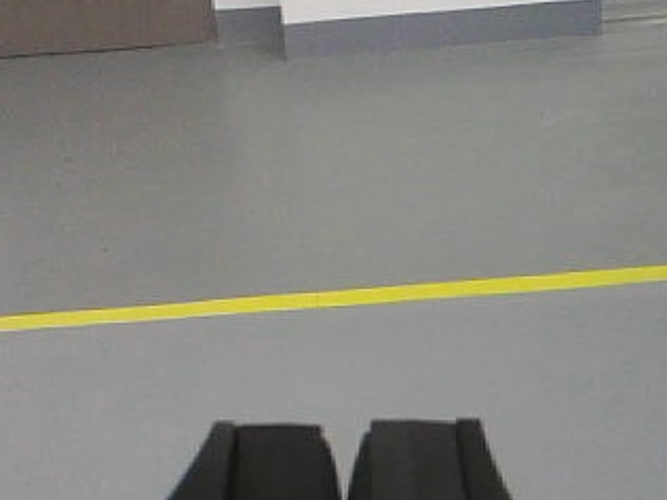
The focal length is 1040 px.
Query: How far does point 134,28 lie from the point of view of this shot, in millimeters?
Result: 3278 millimeters
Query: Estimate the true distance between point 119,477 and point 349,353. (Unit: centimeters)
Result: 42.5 centimeters
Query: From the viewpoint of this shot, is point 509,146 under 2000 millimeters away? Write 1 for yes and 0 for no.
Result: 0
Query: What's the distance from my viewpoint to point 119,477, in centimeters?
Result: 147.6 centimeters
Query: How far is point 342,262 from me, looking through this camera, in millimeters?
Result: 1977 millimeters
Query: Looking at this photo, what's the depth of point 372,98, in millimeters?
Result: 2730 millimeters
